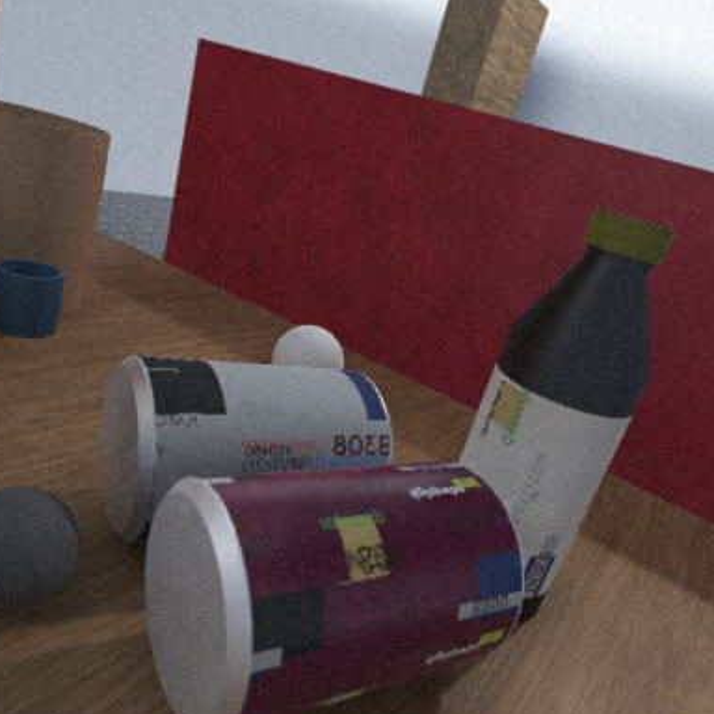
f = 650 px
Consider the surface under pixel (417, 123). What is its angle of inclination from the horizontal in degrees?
around 90 degrees
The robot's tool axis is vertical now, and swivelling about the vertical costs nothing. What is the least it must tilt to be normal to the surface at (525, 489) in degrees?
around 90 degrees
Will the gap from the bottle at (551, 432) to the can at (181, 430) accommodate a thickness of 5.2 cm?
no
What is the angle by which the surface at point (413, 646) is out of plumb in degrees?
around 5 degrees
